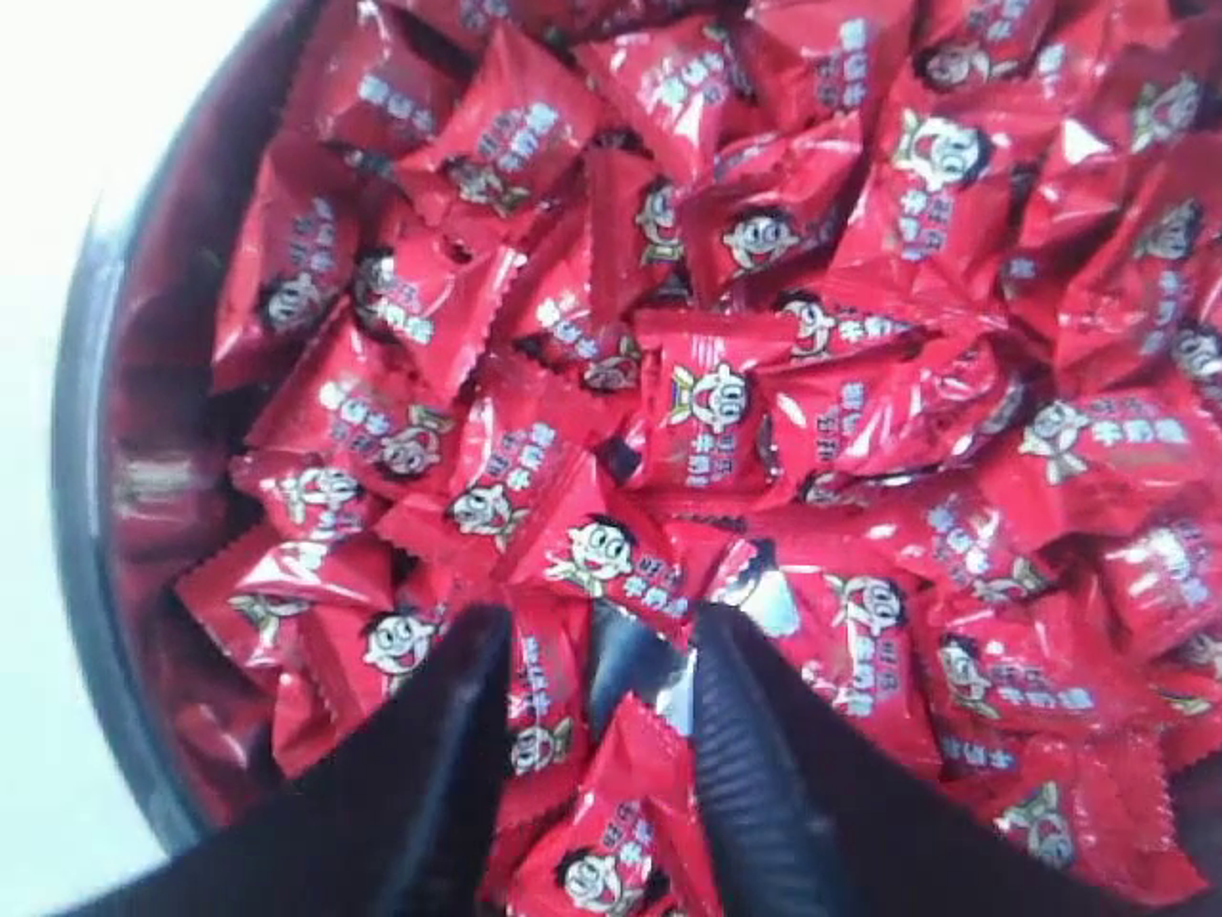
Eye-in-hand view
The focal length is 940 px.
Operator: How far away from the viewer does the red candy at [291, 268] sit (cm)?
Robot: 16.2 cm.
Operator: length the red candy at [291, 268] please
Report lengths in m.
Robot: 0.042 m.
